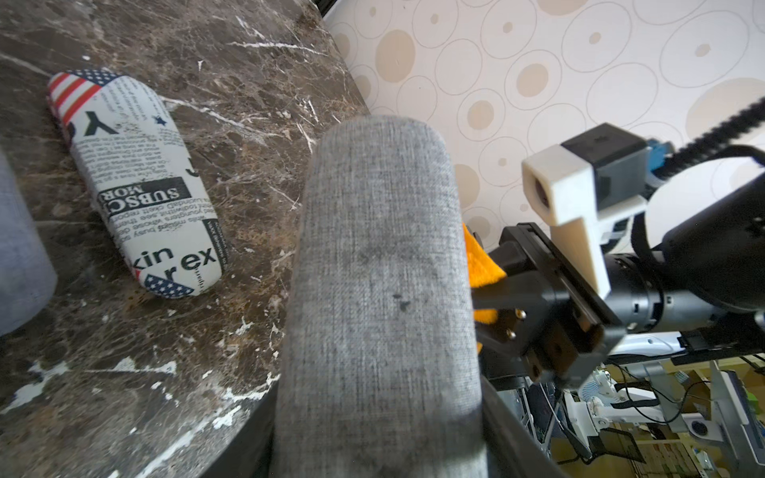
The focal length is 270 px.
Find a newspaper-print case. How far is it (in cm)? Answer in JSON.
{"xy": [136, 177], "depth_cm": 17.3}
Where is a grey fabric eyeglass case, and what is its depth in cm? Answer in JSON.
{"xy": [380, 289], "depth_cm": 7.9}
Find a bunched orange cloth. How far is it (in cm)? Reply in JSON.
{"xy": [482, 267], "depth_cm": 17.2}
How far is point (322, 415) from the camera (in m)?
0.068
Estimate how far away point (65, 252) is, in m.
0.159
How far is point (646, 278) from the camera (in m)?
0.180
